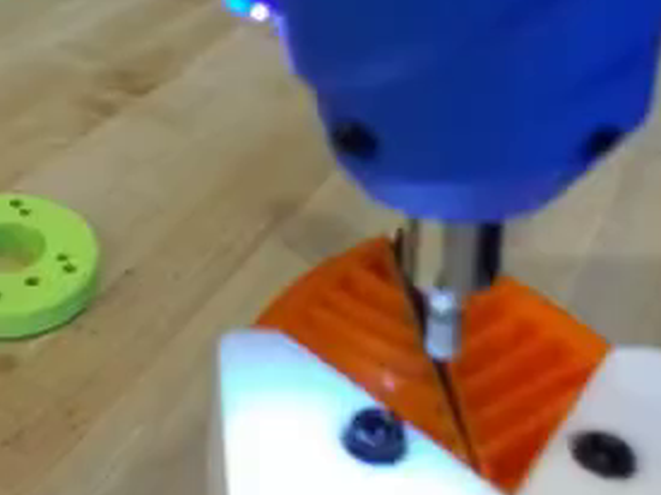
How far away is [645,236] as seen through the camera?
1.738ft

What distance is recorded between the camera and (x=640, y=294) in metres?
0.486

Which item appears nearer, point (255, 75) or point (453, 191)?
point (453, 191)

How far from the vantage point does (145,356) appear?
384 mm

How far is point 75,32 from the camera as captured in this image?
61.4cm

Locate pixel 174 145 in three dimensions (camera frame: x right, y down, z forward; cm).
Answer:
(-9.4, -6.2, 52.0)

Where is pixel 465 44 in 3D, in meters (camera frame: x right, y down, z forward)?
(0.011, -0.017, 0.076)

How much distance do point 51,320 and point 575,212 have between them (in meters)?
0.312

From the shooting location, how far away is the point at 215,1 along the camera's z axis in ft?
2.268

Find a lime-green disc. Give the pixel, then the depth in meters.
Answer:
[6, 263], 0.407 meters

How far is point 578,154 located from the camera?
0.087 m

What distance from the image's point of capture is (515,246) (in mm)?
502

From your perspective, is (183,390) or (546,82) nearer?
(546,82)

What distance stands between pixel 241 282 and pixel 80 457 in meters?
0.131

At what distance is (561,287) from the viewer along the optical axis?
18.90 inches

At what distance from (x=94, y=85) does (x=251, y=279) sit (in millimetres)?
208

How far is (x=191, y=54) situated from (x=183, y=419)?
13.08 inches

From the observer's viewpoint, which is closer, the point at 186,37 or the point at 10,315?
the point at 10,315
